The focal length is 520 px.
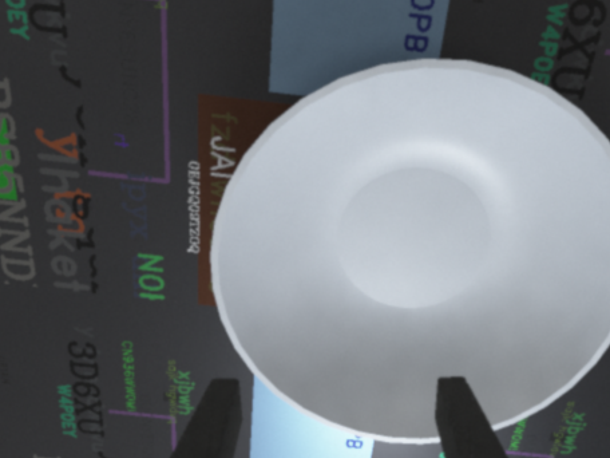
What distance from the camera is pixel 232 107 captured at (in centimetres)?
23.7

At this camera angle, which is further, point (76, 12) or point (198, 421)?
point (76, 12)

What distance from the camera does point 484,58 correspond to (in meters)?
0.217

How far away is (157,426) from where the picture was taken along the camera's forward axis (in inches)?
12.33

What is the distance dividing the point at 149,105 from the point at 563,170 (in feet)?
0.594

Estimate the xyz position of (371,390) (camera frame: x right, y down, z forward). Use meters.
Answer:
(0.033, 0.080, 0.257)

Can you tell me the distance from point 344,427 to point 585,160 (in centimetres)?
15.8

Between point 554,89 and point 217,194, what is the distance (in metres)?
0.159

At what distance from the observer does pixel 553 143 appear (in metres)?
0.202

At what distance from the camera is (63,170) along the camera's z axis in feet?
0.841

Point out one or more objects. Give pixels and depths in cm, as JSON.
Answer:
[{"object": "bowl", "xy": [426, 248], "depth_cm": 24.9}]

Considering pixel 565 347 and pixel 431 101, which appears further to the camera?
pixel 565 347

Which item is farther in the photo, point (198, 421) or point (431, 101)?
point (431, 101)

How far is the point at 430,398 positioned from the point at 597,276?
97mm

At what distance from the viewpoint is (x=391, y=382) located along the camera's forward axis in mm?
259

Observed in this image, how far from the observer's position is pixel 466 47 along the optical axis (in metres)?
0.217

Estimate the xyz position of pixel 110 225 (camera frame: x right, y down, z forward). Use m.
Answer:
(-0.095, -0.002, 0.265)

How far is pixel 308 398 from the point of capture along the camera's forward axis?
9.68 inches
